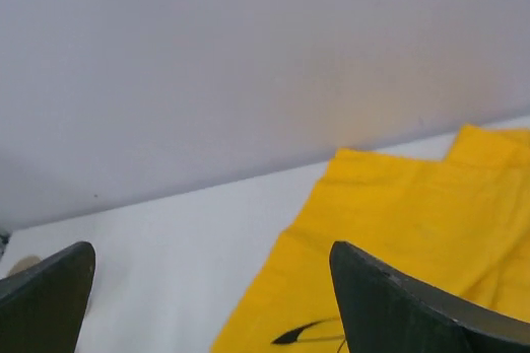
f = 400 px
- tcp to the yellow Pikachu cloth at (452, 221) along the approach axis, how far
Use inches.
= 7.9
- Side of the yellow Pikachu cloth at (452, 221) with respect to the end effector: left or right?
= right
